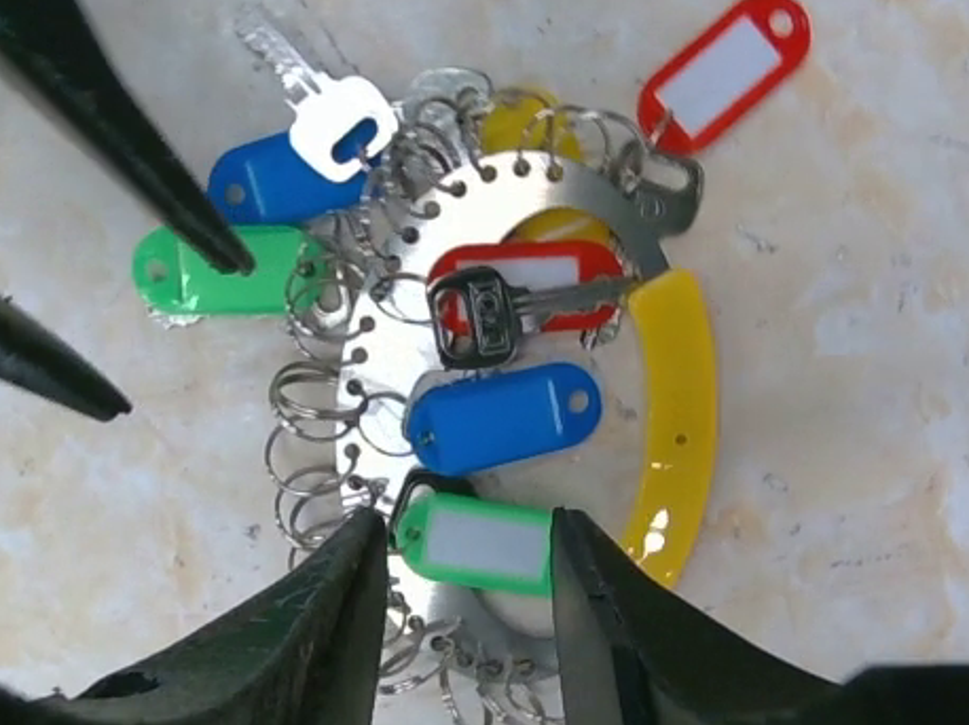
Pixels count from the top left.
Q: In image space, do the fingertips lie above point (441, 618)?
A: yes
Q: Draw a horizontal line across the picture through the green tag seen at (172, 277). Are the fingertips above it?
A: no
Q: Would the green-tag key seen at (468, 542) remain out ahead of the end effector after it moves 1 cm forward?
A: yes
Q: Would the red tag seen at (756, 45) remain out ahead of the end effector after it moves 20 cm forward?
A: no
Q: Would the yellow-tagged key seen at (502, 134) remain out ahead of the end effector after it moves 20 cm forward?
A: no
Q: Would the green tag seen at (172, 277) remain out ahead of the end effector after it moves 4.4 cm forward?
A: yes
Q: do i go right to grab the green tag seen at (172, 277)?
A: no
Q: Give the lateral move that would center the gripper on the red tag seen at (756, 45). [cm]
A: right: 6.8
